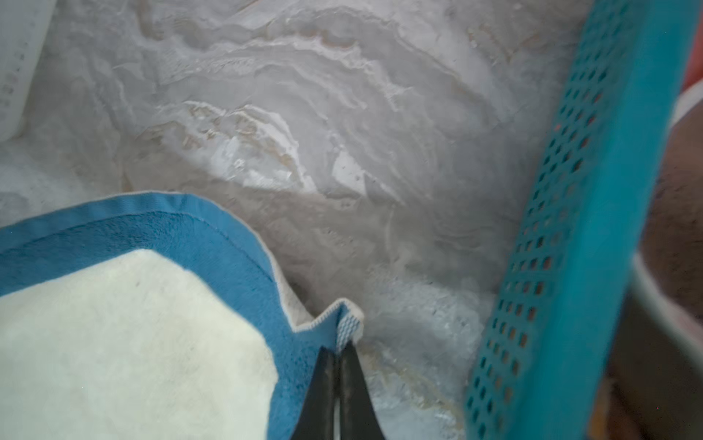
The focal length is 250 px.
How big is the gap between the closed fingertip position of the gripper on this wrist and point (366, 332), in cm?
7.8

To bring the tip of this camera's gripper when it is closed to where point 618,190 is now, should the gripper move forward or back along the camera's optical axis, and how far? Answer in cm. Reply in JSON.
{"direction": "back", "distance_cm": 2.1}

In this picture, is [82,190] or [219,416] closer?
[219,416]

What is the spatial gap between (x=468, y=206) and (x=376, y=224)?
6.3 cm

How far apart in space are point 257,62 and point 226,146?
71mm

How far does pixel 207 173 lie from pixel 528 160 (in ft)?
0.776

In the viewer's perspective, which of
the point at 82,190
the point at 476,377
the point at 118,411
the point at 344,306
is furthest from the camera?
the point at 82,190

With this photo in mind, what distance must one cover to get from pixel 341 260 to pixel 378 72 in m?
0.137

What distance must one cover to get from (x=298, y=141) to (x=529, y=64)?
0.174 metres

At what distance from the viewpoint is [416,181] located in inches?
6.87

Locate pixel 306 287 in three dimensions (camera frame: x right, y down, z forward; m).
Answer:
(-0.021, 0.048, 0.175)

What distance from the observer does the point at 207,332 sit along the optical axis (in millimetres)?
167

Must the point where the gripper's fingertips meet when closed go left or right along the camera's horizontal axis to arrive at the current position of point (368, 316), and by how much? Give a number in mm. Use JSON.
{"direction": "right", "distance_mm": 23}

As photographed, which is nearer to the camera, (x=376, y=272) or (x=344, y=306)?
(x=344, y=306)

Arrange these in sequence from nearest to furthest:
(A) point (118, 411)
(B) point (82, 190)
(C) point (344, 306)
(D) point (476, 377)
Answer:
(C) point (344, 306)
(D) point (476, 377)
(A) point (118, 411)
(B) point (82, 190)

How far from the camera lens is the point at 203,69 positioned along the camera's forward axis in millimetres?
212

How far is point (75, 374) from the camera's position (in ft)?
0.555

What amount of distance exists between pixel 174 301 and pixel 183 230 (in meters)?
0.047

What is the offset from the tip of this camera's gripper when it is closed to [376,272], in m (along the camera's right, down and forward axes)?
(0.029, -0.014, 0.076)

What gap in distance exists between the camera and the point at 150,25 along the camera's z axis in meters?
0.227

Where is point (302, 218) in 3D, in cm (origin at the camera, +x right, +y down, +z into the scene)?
(-2.4, 0.2, 18.2)

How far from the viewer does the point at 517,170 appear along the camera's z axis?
0.166 metres

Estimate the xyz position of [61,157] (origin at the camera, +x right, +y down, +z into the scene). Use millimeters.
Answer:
(-246, -49, 220)

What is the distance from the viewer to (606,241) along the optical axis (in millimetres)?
72

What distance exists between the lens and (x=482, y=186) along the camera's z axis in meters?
0.168

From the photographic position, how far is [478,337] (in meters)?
0.156

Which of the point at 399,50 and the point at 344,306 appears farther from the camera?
the point at 399,50
